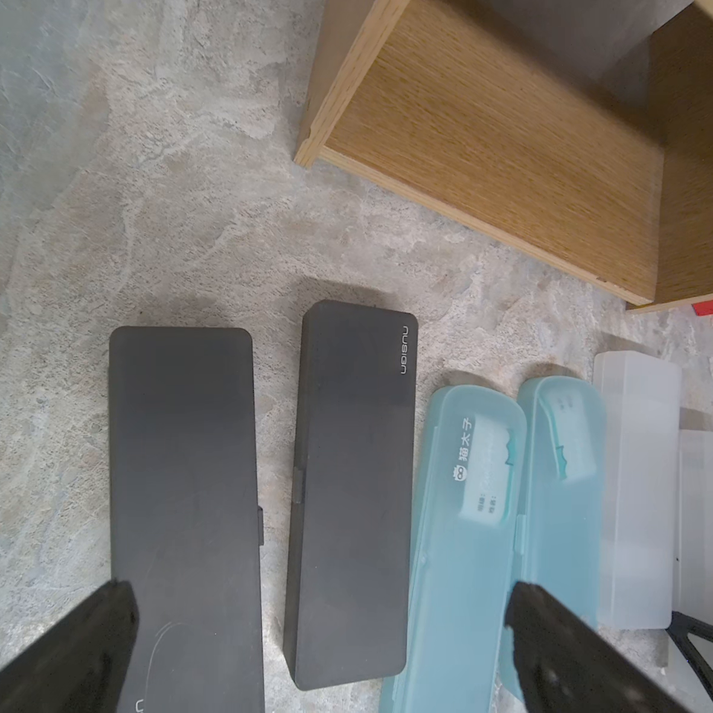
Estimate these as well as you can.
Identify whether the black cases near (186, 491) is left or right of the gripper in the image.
Should be left.
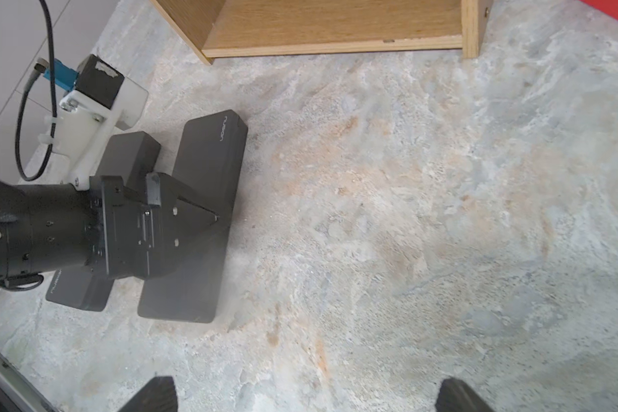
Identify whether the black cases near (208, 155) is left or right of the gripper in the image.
Should be left.
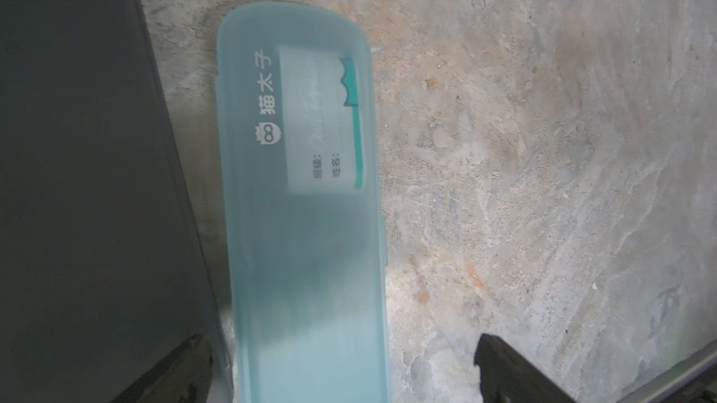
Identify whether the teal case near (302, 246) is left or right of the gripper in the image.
Should be left.
